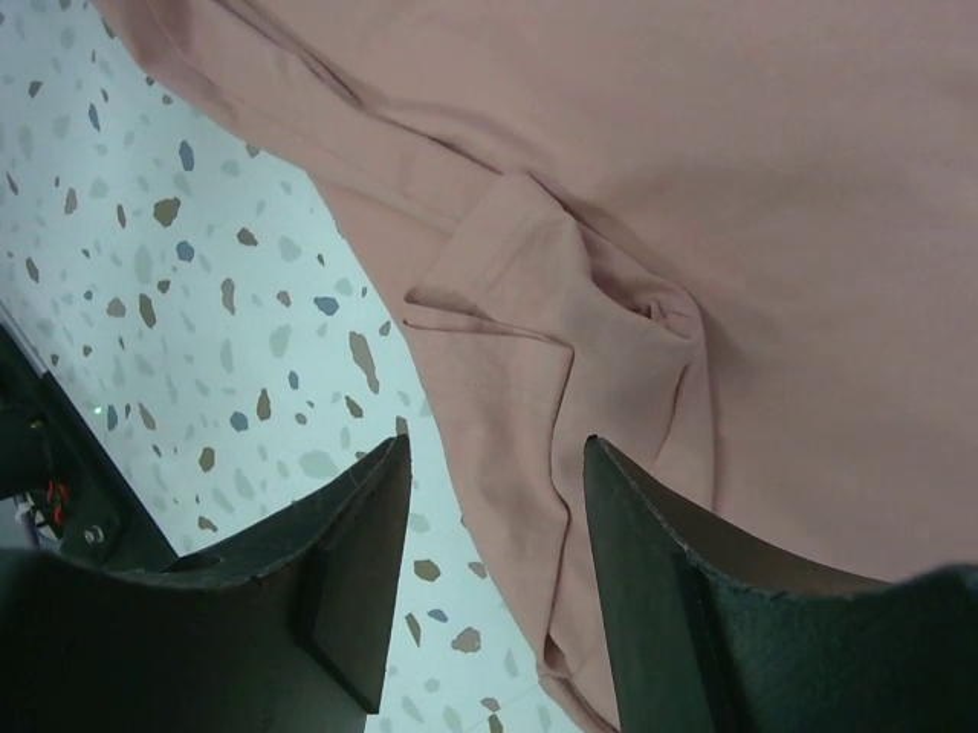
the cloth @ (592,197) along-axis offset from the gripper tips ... 10.2 cm
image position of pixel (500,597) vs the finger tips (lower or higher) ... lower
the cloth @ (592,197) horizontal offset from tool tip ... right: 3.3 cm
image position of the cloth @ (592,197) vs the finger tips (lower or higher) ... higher
